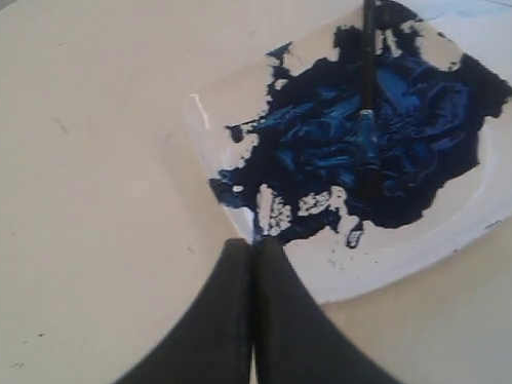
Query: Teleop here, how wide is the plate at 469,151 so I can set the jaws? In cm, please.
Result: roughly 23.7cm
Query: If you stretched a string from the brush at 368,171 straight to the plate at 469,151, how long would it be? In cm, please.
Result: It comes to 7.5cm.
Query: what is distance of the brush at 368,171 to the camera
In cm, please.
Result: Approximately 38.9cm.
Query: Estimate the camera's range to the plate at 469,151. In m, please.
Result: About 0.379m.
